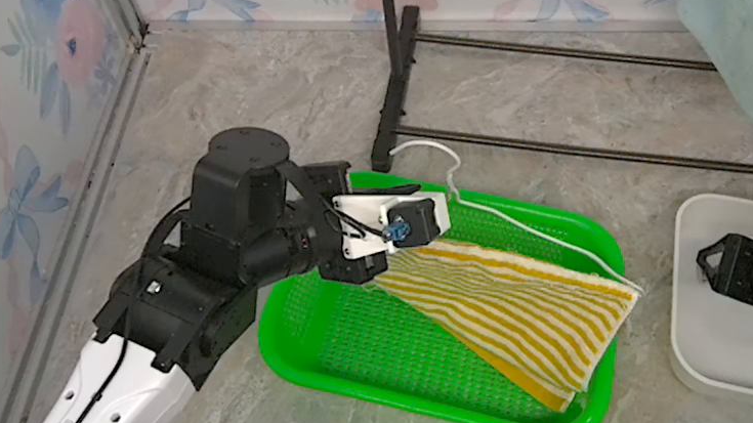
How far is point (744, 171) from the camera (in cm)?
106.4
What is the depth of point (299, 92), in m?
1.15
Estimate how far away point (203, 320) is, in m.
0.50
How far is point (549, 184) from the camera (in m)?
1.05
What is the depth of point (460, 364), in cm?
89.1
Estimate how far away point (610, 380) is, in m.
0.79
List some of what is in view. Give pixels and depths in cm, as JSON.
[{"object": "black clothes rack", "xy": [392, 49], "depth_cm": 110.4}]
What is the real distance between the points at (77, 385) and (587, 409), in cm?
52.1
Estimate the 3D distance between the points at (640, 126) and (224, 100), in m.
0.62
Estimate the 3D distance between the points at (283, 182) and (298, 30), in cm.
71.3
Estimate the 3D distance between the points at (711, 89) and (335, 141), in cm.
56.8
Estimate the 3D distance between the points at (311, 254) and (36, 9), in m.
0.64
